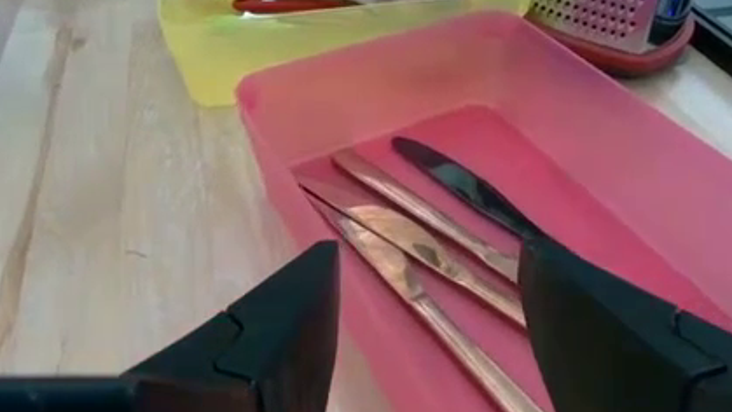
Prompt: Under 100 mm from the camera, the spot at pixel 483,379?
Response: No.

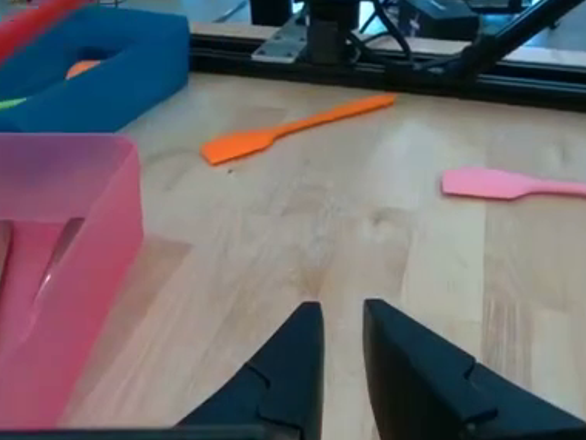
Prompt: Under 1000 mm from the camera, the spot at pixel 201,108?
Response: Yes.

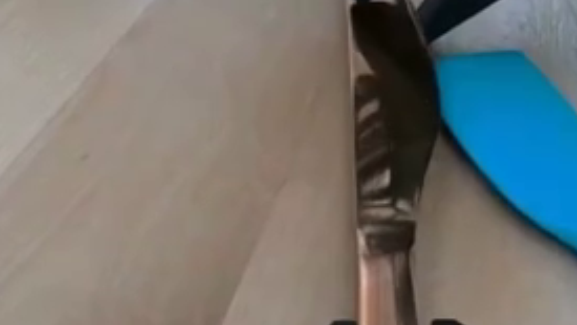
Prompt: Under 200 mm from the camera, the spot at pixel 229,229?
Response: Yes.

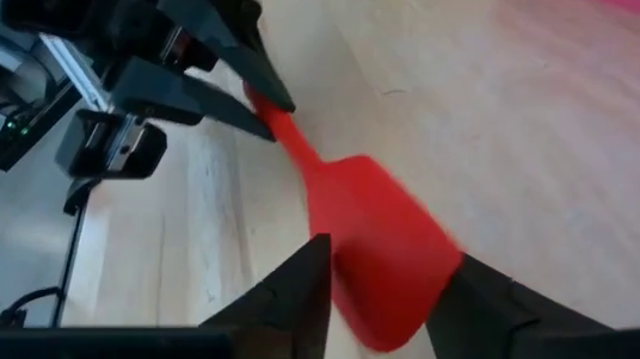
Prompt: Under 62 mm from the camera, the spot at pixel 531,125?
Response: No.

